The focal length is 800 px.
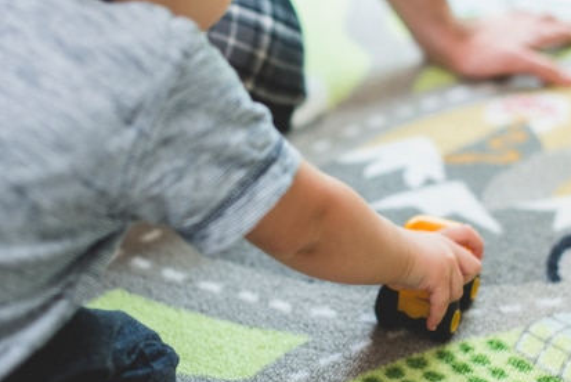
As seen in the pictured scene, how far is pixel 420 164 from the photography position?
3.60ft

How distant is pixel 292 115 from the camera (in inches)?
46.8

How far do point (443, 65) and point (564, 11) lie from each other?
0.31m

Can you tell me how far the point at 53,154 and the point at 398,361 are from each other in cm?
44

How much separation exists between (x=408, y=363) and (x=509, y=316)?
133 millimetres

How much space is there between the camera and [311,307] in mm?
887

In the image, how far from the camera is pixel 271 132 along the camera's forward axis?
60cm

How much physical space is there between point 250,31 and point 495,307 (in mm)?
493

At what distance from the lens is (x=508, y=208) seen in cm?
101

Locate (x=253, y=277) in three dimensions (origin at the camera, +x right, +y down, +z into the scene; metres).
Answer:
(-0.04, 0.10, 0.94)

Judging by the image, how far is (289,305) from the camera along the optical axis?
89cm

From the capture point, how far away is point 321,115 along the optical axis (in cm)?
122

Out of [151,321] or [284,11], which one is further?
[284,11]

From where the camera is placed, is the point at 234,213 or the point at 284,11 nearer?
the point at 234,213

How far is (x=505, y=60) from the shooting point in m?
1.24

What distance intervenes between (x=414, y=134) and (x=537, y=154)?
7.0 inches

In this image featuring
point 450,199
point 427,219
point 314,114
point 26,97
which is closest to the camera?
point 26,97

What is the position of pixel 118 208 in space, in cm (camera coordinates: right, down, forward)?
(-12, 1, 56)

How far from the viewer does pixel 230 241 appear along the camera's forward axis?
58cm

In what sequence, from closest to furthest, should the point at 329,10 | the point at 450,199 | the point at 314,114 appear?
the point at 450,199 → the point at 314,114 → the point at 329,10

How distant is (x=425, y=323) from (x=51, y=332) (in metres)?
0.40

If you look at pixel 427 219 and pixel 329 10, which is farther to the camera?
pixel 329 10

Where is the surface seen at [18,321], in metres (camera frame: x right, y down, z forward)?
(-0.19, 0.09, 0.56)
